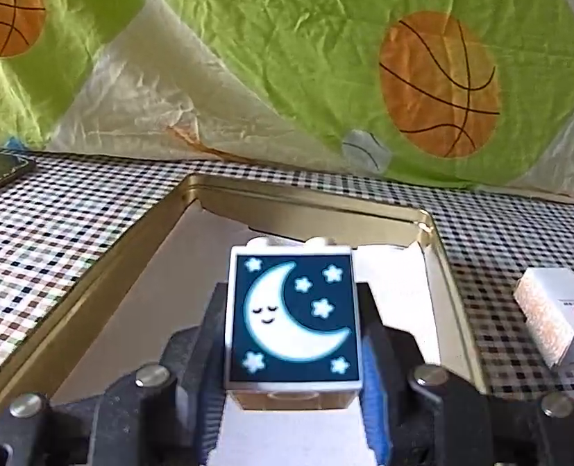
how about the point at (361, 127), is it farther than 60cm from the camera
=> no
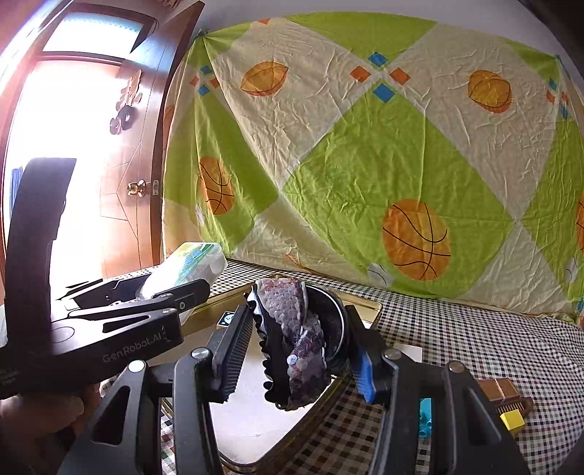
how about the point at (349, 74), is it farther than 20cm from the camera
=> yes
